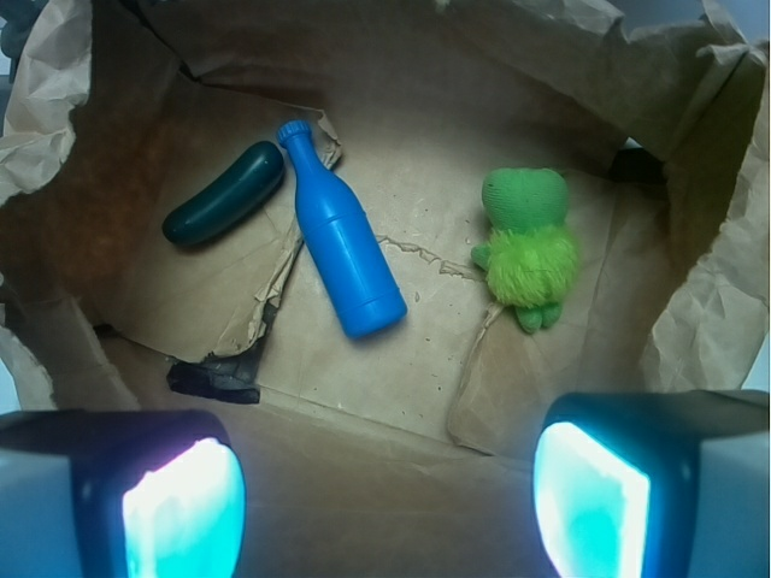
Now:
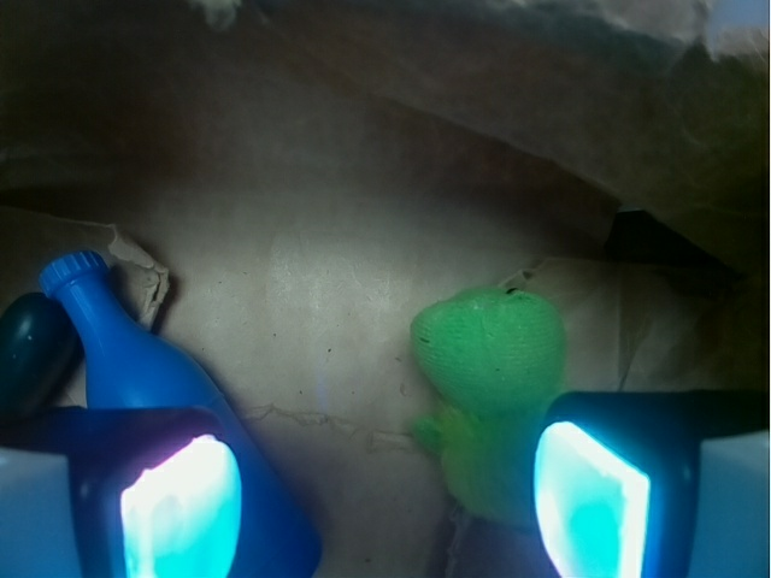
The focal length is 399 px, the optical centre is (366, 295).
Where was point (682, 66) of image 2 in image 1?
[614, 45]
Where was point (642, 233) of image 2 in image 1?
[632, 163]
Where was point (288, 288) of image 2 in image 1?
[407, 169]
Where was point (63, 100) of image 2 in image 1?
[308, 34]
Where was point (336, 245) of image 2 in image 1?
[440, 148]
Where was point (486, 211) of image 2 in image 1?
[537, 140]
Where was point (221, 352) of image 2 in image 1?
[361, 200]
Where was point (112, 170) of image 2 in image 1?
[314, 83]
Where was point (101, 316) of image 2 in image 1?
[310, 156]
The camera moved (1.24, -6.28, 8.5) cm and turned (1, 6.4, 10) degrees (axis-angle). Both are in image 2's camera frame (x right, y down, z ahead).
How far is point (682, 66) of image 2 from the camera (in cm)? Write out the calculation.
Match in image 1: (614, 45)
Lens distortion: too large to triangulate
Depth by eye ≈ 4.5 cm
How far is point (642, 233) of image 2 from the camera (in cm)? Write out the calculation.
Match in image 1: (632, 163)
Lens distortion: too large to triangulate
Depth by eye ≈ 11.7 cm
